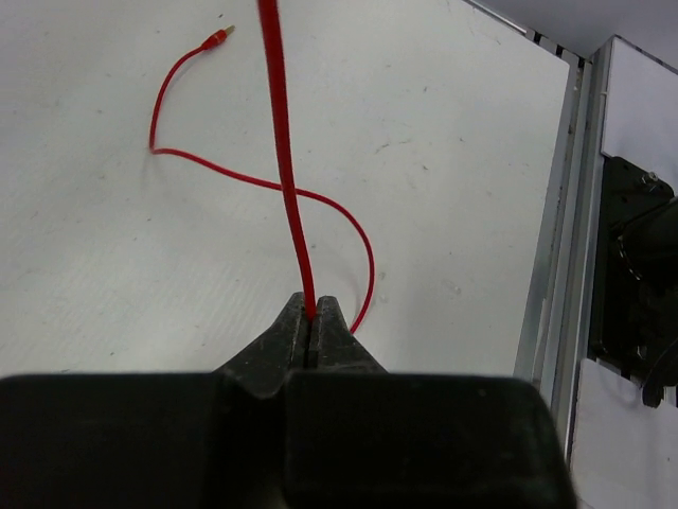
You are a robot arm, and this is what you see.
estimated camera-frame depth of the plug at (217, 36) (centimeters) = 31
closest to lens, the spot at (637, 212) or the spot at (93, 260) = spot at (93, 260)
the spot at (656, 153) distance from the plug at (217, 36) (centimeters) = 43
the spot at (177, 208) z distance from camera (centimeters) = 25
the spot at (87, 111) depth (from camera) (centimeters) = 26
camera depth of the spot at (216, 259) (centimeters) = 24
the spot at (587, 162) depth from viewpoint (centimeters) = 39
